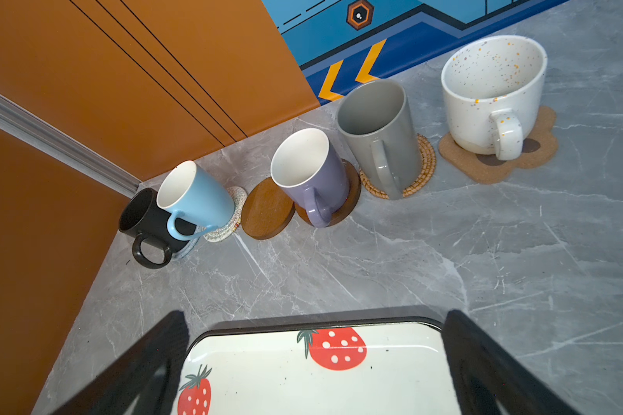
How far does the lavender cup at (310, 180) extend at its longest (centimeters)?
~11.6 cm
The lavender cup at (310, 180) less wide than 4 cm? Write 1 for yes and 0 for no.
0
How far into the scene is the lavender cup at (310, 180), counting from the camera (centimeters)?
~30.6 cm
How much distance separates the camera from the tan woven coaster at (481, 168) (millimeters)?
~313 mm
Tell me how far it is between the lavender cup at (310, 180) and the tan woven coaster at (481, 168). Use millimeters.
~205 mm
